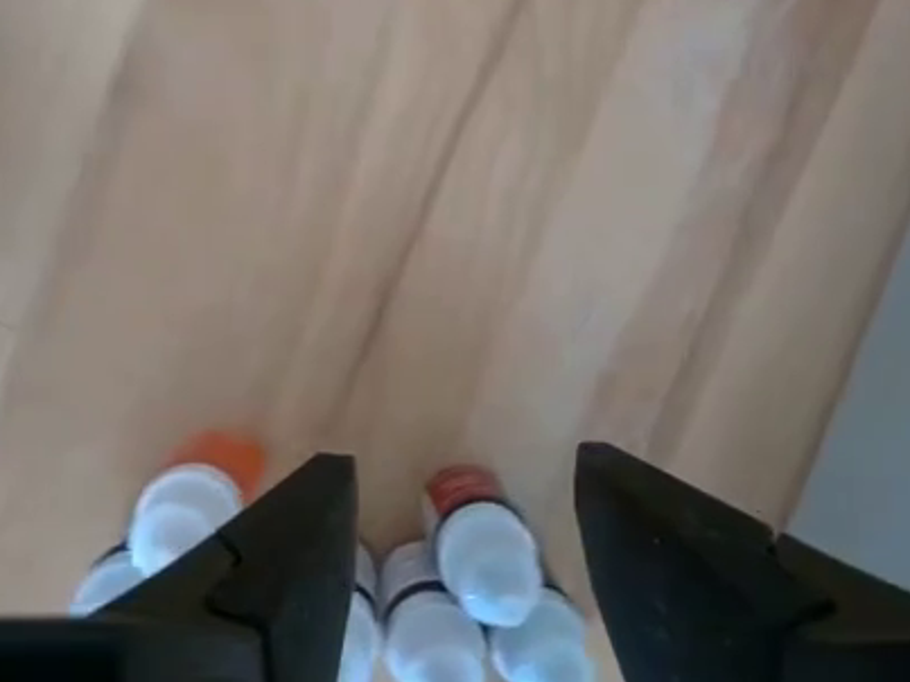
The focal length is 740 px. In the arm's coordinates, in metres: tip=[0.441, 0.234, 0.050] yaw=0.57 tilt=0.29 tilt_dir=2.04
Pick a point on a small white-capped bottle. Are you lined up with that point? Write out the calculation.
Small white-capped bottle: pixel (432, 633)
Spot straight below the gripper: (441, 414)
Offset right in the image ≈ -0.004 m
Offset up in the image ≈ -0.031 m
Image right, in the arm's axes = (cos(yaw), sin(yaw)) = (cos(0.57), sin(0.57)) = (0.842, 0.540)
Image up, in the arm's axes = (-sin(yaw), cos(yaw)) = (-0.540, 0.842)
Move = offset right × image right + offset up × image up = -0.004 × (0.842, 0.540) + (-0.031) × (-0.540, 0.842) = (0.013, -0.028) m
Target = tip + move = (0.441, 0.234) + (0.013, -0.028) = (0.454, 0.206) m
Distance to move = √(0.013² + (-0.028)²) = 0.031 m
Lined up (within 0.02 m)? 0.031 ≥ 0.02, so no
